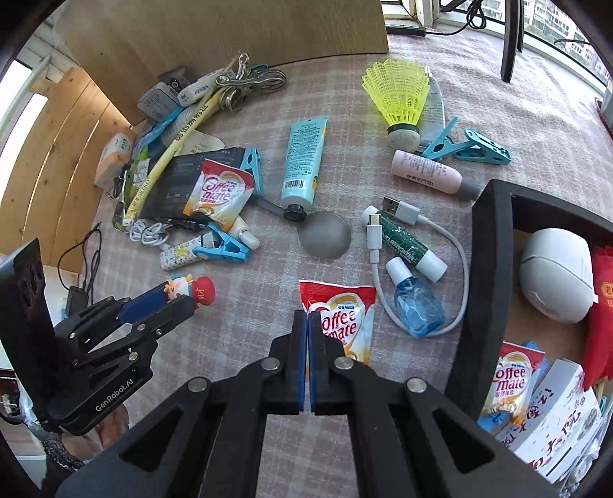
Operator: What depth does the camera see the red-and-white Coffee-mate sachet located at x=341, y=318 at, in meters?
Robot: 0.158
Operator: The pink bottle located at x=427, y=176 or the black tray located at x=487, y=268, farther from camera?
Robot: pink bottle
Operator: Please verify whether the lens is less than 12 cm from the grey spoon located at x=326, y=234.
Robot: no
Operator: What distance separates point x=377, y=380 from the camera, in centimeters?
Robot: 6.7
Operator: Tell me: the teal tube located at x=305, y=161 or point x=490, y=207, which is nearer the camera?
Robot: point x=490, y=207
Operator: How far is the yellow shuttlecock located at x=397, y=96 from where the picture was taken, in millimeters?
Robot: 148
